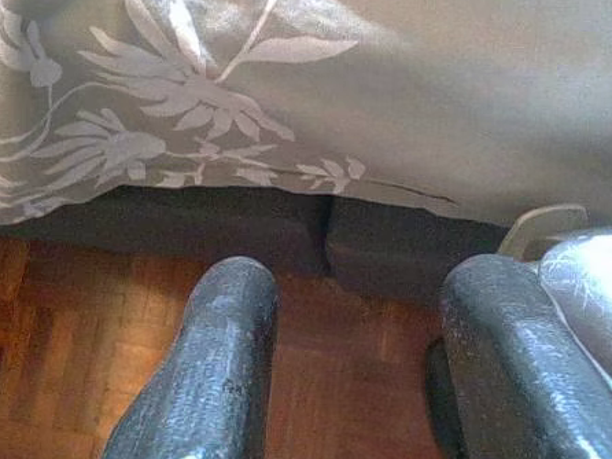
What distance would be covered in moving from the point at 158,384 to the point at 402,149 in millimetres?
190

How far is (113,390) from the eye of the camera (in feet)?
2.130

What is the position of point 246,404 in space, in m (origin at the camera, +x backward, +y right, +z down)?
(-0.063, -0.007, 0.020)

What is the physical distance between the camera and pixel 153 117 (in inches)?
10.55

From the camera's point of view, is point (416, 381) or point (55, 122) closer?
point (55, 122)

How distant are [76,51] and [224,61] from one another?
61mm

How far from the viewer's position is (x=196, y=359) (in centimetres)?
6.6

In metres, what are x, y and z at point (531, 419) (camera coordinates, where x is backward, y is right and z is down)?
(-0.061, 0.025, 0.021)

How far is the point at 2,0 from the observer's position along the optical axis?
0.207 m

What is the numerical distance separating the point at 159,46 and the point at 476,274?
0.172 m

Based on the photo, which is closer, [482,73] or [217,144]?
[482,73]

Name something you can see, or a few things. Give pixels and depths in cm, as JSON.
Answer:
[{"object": "parquet floor", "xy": [0, 454], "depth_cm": 64.6}]

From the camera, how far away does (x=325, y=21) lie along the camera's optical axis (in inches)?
7.96

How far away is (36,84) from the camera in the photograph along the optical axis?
0.236m

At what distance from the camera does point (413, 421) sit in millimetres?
604

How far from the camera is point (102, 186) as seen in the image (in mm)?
334

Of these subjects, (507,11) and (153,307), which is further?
(153,307)

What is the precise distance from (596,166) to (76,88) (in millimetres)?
218
